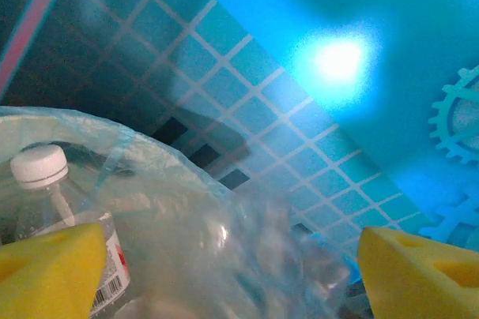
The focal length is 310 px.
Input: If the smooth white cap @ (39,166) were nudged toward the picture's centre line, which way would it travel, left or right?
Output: right
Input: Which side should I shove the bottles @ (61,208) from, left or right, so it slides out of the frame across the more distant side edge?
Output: left
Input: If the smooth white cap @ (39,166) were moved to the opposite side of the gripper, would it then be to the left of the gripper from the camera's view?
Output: no
